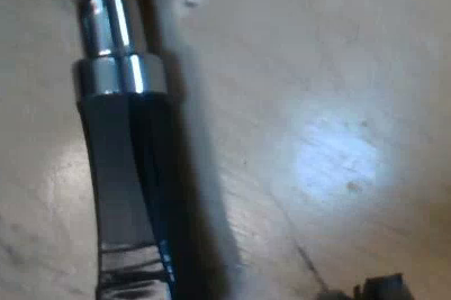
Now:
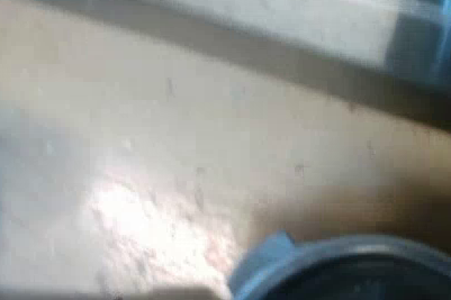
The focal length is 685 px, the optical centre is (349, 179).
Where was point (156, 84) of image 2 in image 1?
out of view
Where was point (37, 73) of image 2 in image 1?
out of view
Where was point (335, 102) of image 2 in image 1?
out of view
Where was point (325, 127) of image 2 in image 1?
out of view
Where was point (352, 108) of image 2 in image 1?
out of view
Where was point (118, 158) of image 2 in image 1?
out of view
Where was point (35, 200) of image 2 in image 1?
out of view
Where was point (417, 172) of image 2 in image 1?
out of view
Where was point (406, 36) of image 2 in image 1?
out of view
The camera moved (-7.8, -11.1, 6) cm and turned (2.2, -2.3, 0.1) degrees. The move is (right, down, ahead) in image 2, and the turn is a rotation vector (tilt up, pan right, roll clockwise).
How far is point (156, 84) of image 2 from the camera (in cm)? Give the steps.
In image 1: out of view, so can't triangulate
Depth by eye ≈ 15.9 cm
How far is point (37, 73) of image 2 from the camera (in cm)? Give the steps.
In image 1: out of view, so can't triangulate
Depth by eye ≈ 16.4 cm
